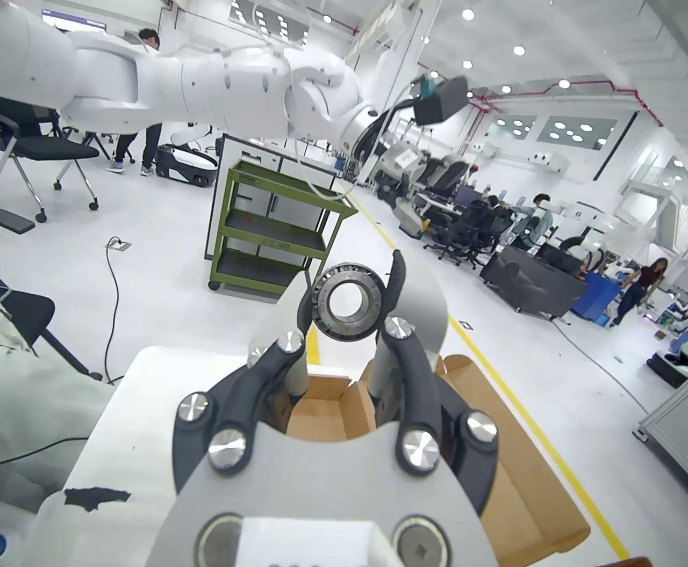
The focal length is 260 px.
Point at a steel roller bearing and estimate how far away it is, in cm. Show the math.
Location: (371, 318)
Opposite edges: (348, 263), (348, 341)
Size in pixels = 341 − 263 = 78 px
Actual size ≈ 3.5 cm
Distance = focal length × actual size ÷ size in pixels = 260 × 3.5 ÷ 78 = 11.7 cm
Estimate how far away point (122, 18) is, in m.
3.831
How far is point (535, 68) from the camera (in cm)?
449.7
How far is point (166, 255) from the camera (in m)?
1.681
